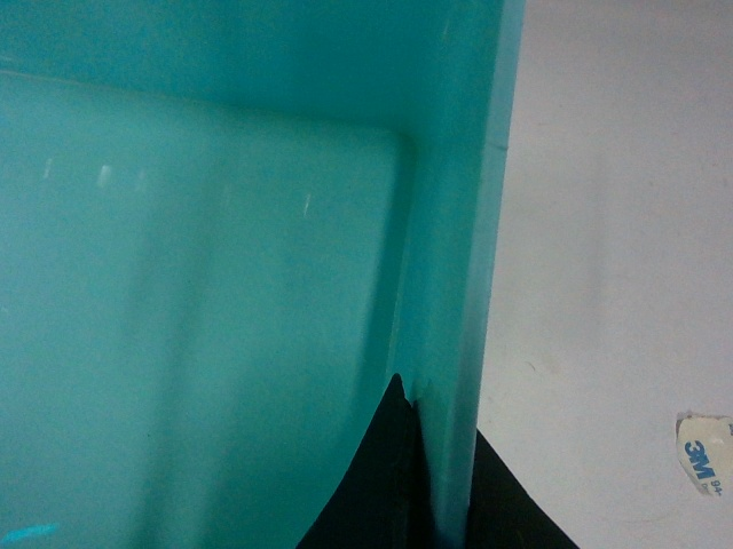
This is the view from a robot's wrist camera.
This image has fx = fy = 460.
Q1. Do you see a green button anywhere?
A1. no

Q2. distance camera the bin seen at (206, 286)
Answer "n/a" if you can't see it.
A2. ~16.9 centimeters

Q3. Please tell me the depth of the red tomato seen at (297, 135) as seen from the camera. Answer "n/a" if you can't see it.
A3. n/a

